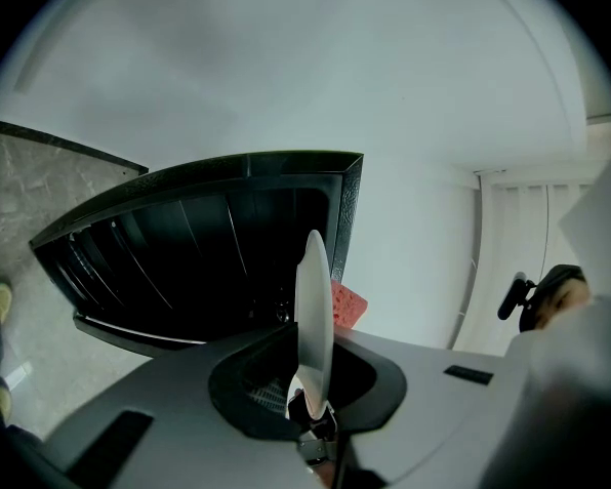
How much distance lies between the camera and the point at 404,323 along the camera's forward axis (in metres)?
1.09

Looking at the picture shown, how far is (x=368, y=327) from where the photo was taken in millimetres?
1017

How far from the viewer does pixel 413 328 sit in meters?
1.12

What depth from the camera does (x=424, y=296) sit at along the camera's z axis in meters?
1.07

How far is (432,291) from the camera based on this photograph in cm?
107.8

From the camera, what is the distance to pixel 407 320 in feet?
3.57

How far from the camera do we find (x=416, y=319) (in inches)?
43.50
